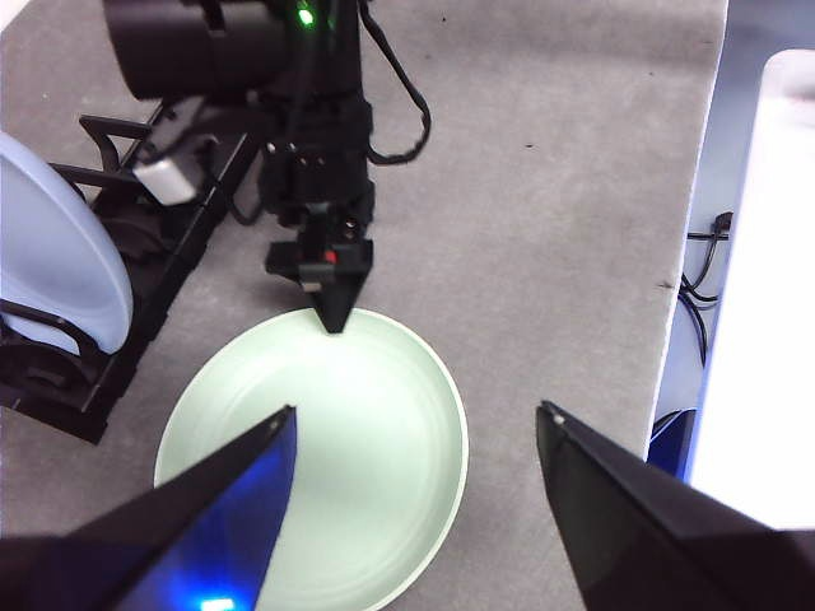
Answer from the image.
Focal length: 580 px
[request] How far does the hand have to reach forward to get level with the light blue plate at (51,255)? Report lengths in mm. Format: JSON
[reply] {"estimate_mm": 276}
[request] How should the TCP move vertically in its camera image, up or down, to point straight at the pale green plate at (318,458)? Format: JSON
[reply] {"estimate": "down"}
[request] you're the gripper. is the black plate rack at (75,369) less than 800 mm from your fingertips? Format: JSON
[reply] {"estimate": true}
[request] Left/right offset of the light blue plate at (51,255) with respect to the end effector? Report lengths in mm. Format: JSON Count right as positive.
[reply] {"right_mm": -254}
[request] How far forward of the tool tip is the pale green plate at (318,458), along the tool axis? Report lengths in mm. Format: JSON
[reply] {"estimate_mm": 211}
